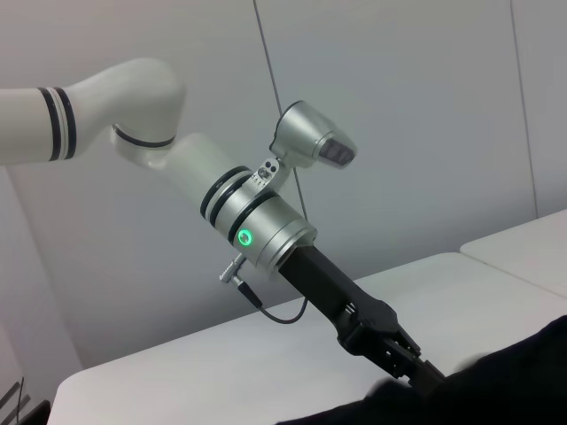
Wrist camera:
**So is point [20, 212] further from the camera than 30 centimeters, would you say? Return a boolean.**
True

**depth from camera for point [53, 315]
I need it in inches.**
Around 32.0 inches.

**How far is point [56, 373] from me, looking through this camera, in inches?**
Around 33.0 inches.

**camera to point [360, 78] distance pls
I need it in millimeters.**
Around 821 millimeters.

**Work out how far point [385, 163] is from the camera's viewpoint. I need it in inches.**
Around 33.9 inches.

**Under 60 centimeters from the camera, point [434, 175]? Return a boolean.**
False

